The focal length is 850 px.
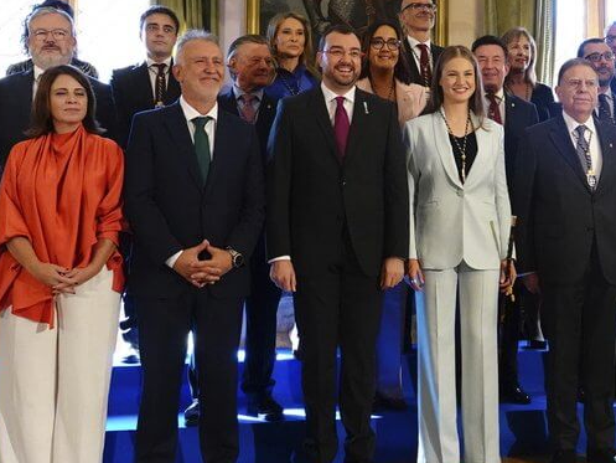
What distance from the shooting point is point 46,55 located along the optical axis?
3692 mm

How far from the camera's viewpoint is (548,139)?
3.49m

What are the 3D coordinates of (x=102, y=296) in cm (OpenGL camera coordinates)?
(-73, -23, -320)

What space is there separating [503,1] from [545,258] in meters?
3.00

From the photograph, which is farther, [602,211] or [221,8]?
[221,8]

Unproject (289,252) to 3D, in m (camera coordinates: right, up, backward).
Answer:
(-0.06, -0.08, -3.26)

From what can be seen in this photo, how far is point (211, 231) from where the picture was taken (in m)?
3.19

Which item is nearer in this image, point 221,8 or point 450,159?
point 450,159

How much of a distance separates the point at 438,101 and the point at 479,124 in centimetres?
20

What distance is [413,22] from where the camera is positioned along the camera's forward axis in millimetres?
3985

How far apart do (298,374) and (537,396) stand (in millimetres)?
1215

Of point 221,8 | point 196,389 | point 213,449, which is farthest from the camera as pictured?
point 221,8

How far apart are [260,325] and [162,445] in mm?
827

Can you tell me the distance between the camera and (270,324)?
391 centimetres

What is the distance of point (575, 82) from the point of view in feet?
11.3

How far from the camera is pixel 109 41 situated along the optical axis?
6.91 meters

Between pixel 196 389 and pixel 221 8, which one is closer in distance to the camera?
pixel 196 389

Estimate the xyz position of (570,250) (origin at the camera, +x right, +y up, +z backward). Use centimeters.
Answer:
(107, -8, -339)

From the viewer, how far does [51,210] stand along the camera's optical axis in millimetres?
3136

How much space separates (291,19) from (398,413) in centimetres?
188

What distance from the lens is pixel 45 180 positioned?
3144 millimetres

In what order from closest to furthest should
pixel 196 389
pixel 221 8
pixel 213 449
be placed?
pixel 213 449 → pixel 196 389 → pixel 221 8

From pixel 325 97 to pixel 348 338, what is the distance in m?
0.94
